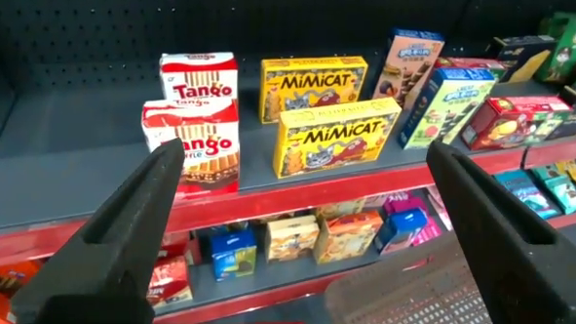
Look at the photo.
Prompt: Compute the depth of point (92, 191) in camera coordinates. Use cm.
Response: Somewhere near 43.6 cm.

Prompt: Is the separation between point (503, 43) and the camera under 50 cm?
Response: no

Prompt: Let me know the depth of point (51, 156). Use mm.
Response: Depth: 472 mm.

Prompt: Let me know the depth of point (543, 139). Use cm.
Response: That's 59.4 cm.

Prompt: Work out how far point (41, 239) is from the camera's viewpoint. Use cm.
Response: I'd say 39.9 cm.

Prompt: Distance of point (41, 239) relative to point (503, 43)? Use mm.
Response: Around 878 mm.

